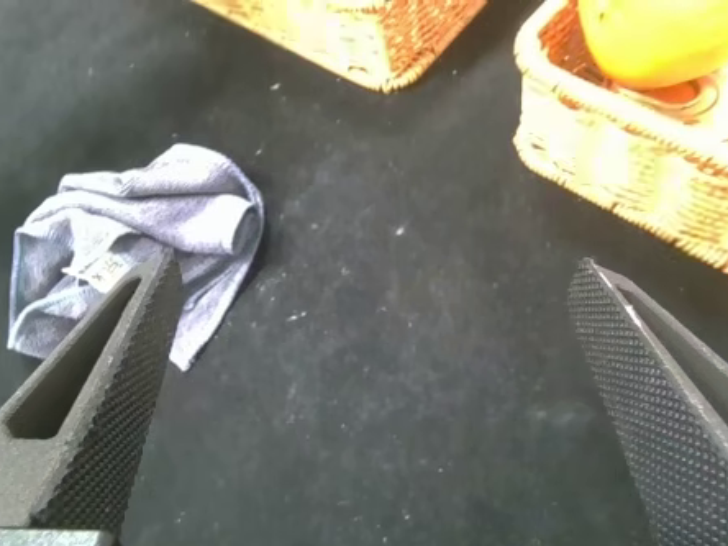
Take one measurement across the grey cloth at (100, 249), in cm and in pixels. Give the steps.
Real size ≈ 13.4 cm
Edge pixels: (16, 243), (249, 262)
Size in the image = √((249 − 16)² + (262 − 243)²) = 234 px
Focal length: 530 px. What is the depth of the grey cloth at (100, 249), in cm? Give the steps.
Depth = focal length × real size ÷ size in the image = 530 × 13.4 ÷ 234 = 30.4 cm
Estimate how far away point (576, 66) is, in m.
0.272
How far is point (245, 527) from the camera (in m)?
0.256
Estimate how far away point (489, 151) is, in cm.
30.1
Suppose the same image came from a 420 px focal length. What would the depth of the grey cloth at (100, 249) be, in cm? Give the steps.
Depth = focal length × real size ÷ size in the image = 420 × 13.4 ÷ 234 = 24.1 cm
